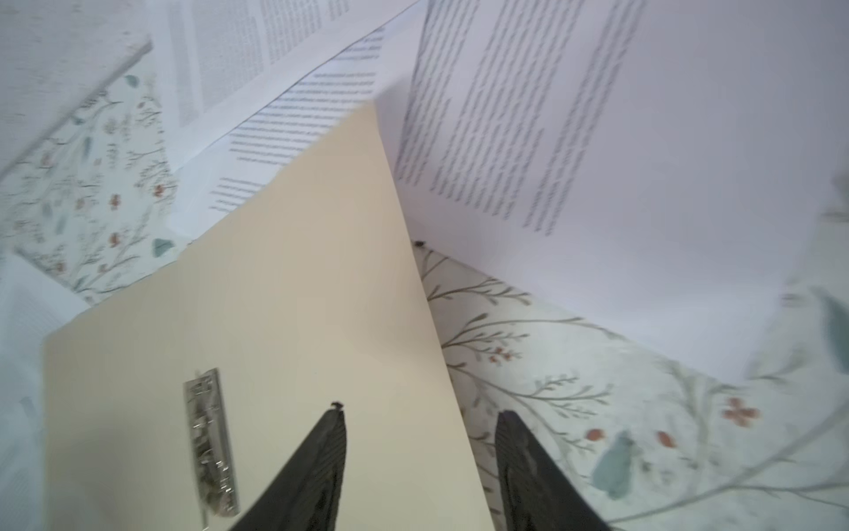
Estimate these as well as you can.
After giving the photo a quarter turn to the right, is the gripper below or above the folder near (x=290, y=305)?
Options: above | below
below
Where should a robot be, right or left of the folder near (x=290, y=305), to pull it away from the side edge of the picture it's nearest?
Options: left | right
right
